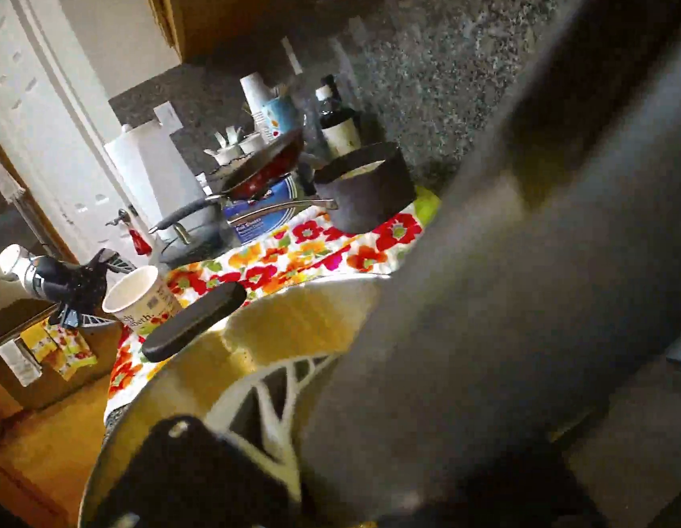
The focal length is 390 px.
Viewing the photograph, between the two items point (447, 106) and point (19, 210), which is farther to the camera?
point (19, 210)

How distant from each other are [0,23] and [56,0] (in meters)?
0.45

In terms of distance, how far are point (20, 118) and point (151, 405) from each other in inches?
83.18

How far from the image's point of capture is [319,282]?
0.25 m

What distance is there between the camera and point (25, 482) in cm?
129.0

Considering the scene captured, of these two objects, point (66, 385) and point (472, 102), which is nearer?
point (472, 102)

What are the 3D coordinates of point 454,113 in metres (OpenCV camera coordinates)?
(0.169, -0.222, 0.554)

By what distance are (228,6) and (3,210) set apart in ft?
6.32

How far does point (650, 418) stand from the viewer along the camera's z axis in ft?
0.67

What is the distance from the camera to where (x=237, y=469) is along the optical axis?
0.07 meters

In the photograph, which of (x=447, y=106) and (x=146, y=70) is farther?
(x=146, y=70)

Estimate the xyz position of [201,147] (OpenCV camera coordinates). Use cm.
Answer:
(-55.4, -45.8, 150.0)

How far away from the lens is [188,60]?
1382mm

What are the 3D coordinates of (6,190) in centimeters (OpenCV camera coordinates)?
(-179.5, -38.5, 184.5)

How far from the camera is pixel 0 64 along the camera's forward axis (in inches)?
56.74

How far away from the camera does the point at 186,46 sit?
1.11 meters

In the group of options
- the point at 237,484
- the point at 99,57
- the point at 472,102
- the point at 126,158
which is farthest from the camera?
the point at 99,57

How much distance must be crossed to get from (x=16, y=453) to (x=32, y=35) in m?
2.32

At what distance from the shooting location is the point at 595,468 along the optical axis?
0.21 meters

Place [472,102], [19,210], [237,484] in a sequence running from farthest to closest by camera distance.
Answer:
1. [19,210]
2. [472,102]
3. [237,484]

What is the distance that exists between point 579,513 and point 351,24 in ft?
2.66

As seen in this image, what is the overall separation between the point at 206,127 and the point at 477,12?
1.30 metres

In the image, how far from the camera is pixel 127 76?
4.419 ft
